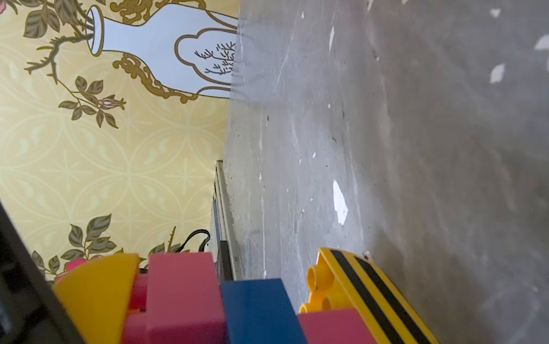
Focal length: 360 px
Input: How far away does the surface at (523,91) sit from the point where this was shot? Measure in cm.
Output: The range from the camera to the surface at (523,91) is 6.5 cm.
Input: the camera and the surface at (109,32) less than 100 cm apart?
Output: Yes.
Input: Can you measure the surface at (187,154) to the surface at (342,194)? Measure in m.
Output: The Euclidean distance from the surface at (187,154) to the surface at (342,194) measures 0.564 m.
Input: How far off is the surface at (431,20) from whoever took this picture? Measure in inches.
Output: The camera is separated from the surface at (431,20) by 3.6 in.
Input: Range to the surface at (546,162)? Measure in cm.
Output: From the lens, the surface at (546,162) is about 5.9 cm away.
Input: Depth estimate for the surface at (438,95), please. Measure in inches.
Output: The estimated depth of the surface at (438,95) from the camera is 3.4 in.
